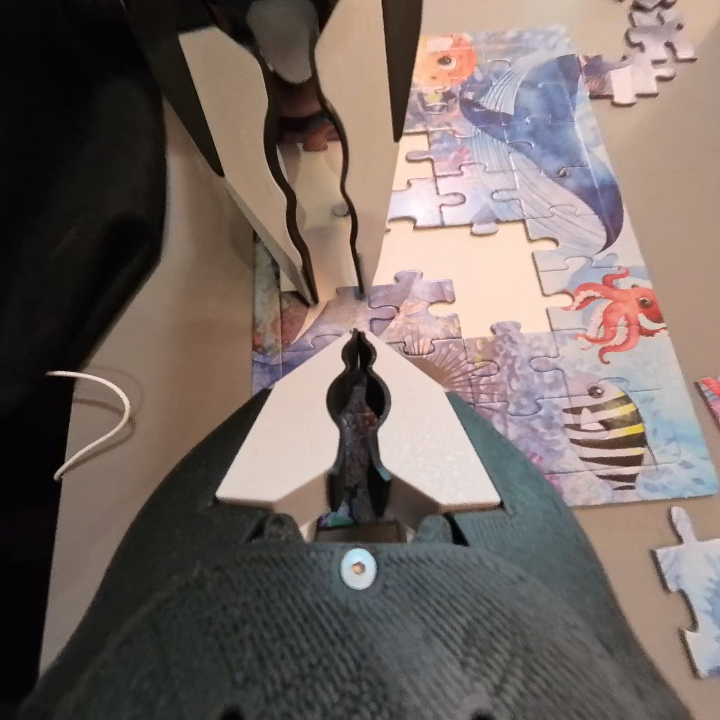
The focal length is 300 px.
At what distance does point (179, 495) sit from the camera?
0.212ft

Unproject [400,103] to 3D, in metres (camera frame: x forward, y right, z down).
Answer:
(0.111, 0.015, -0.094)

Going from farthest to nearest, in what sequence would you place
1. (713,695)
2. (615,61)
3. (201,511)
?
1. (615,61)
2. (713,695)
3. (201,511)

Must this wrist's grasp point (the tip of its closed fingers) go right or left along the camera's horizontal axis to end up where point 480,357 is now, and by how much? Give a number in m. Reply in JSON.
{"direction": "right", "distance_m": 0.062}

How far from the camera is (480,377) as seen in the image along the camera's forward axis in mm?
153

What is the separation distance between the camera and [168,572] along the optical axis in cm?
5.3

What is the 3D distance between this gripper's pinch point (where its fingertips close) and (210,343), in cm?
7.9

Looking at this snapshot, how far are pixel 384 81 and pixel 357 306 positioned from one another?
90mm

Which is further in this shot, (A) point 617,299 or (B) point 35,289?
(A) point 617,299

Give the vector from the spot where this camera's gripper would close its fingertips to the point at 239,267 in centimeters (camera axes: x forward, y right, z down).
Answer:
(1.6, -6.7, -3.7)

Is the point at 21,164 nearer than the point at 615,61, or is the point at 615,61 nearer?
the point at 21,164

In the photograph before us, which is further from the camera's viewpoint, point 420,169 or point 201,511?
point 420,169

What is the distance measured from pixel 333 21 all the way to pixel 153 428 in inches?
7.02

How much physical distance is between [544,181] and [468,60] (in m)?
0.105

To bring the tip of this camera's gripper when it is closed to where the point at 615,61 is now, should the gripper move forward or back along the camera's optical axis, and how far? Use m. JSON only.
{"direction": "forward", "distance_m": 0.051}

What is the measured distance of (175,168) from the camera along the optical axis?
7.28 inches

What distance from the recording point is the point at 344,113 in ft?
0.365

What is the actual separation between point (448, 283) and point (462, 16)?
0.686 feet

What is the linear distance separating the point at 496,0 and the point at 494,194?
166 mm

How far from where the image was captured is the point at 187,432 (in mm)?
147

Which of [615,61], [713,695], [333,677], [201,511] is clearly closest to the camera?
[333,677]

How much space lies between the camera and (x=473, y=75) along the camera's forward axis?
0.201m

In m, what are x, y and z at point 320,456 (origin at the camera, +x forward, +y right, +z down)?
(0.073, -0.010, 0.023)

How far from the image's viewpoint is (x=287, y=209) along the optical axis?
0.129 m

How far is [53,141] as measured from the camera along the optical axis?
5.65 inches

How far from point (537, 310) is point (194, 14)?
0.183 m

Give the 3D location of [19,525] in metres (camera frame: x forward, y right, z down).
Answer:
(0.138, -0.155, 0.076)
